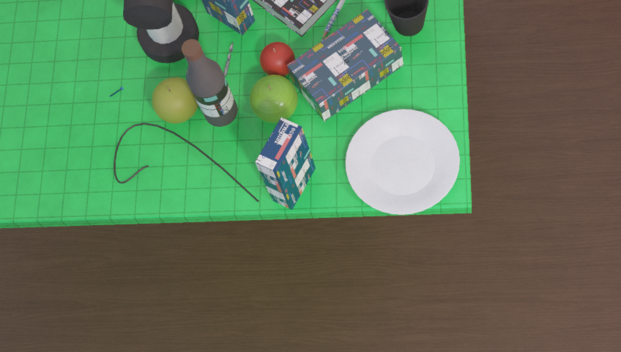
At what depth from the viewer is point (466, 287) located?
9.080 feet

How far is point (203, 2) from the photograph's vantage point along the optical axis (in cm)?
204.8

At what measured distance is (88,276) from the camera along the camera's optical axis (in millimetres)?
2907

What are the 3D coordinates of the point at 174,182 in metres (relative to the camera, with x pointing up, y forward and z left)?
(-0.012, 1.965, 0.232)

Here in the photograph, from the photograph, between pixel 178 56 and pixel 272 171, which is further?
pixel 178 56

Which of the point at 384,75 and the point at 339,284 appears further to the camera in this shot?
the point at 339,284

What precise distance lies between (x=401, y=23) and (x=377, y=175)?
26.5cm

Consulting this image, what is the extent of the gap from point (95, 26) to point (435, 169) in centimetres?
68.3

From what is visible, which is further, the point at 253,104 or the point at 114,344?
the point at 114,344

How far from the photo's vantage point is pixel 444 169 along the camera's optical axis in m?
1.898

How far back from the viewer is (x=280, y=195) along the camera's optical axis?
187.4 centimetres

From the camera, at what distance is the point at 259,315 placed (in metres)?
2.810

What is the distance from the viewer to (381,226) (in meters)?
2.855

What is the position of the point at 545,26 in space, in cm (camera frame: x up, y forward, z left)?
(39.0, 300.4, -61.2)

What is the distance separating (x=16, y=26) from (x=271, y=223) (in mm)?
972

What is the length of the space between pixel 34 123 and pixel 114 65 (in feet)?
0.577

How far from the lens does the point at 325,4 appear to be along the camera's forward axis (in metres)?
2.037
